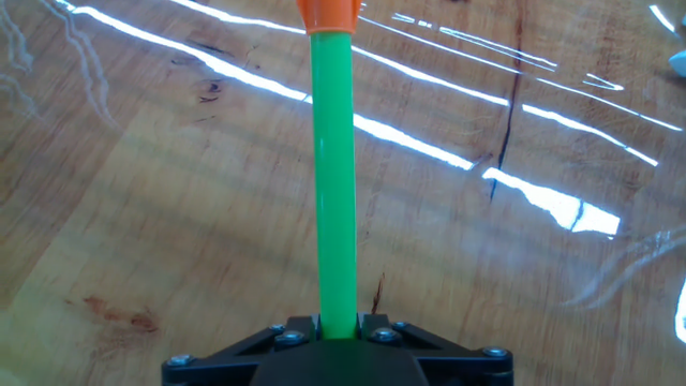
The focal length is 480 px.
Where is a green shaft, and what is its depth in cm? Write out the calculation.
Pixel: (332, 53)
Opposite edges: (316, 186), (353, 184)
Apparent span = √((353 - 316)² + (186 - 184)²) = 37 px
Actual span ≈ 1.1 cm
Depth = focal length · actual span / apparent span = 480 · 1.1 / 37 = 14.3 cm
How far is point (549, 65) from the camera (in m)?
0.415
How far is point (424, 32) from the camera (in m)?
0.419
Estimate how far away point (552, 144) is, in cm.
38.4
